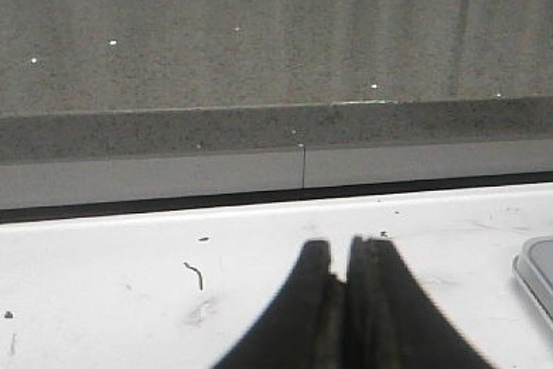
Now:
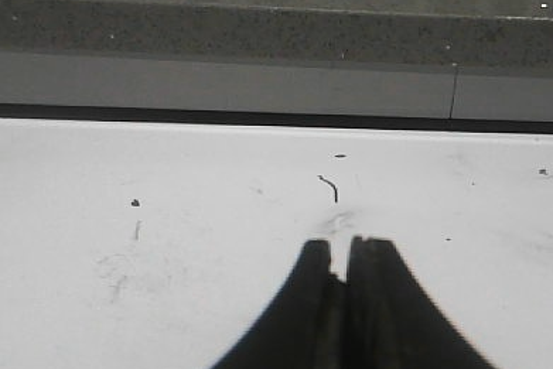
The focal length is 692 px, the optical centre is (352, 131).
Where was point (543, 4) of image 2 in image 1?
[375, 85]
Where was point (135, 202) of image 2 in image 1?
[8, 315]
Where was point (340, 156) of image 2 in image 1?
[203, 239]
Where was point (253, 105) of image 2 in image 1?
[118, 196]
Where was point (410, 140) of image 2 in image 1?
[268, 215]
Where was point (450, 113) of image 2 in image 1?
[302, 184]
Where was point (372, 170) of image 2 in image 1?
[234, 251]
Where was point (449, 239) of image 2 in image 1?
hidden
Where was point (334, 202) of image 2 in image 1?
[199, 290]
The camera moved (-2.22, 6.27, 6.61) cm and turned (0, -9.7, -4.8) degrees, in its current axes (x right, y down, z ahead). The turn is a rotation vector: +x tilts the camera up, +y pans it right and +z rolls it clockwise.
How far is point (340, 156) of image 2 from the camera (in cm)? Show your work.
In image 1: (203, 239)
Lens distortion: small
Corrected for the turn = (203, 239) rotated by (0, 9.7, 4.8) degrees = (314, 229)
Parallax in y = 229 - 156 = 73 px
Pixels from centre = 229 - 131 = 98 px
Depth = (focal length · move down - pixels from centre · move ahead) / parallax = (692 · 6.27 - 98 · 6.61) / 73 = (4338.84 - 647.78) / 73 = 3691.06 / 73 = 50.6 cm
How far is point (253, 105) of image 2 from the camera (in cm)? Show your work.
In image 1: (118, 196)
Lens distortion: small
Corrected for the turn = (118, 196) rotated by (0, 9.7, 4.8) degrees = (238, 179)
Parallax in y = 179 - 105 = 74 px
Pixels from centre = 179 - 131 = 48 px
Depth = (focal length · move down - pixels from centre · move ahead) / parallax = (692 · 6.27 - 48 · 6.61) / 74 = (4338.84 - 317.28) / 74 = 4021.56 / 74 = 54.3 cm
